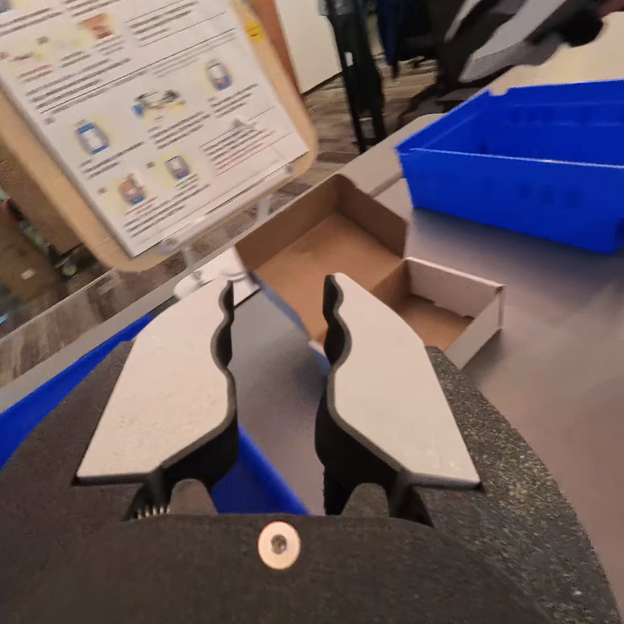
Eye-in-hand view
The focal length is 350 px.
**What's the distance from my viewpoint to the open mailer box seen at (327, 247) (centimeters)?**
39.7cm

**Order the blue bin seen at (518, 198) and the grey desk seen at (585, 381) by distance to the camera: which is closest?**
the grey desk

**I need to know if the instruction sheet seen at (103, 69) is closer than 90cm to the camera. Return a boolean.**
true

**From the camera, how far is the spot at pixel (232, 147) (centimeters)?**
43.9cm

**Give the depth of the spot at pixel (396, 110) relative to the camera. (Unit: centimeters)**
319.3cm

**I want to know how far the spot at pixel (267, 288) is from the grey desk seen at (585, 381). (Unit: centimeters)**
28.1cm

